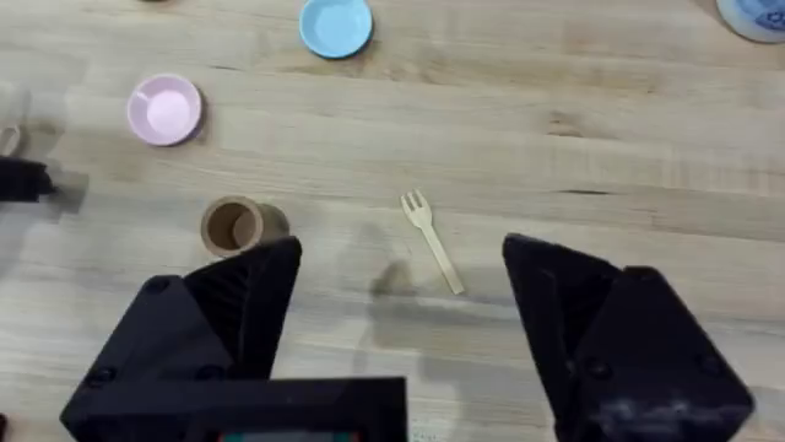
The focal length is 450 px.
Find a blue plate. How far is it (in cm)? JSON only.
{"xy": [336, 20], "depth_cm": 48.9}
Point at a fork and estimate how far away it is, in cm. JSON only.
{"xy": [412, 200], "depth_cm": 45.8}
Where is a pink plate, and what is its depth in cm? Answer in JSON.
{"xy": [164, 102], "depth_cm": 48.0}
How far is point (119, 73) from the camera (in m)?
0.492
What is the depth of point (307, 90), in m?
0.482
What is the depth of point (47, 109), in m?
0.489
